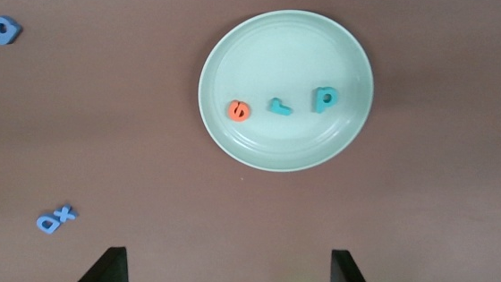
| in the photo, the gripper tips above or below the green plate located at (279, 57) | below |
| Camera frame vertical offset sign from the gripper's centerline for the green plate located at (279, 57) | up |
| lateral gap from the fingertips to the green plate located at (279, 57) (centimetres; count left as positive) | -4 |
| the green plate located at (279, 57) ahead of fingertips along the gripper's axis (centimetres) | 24 |
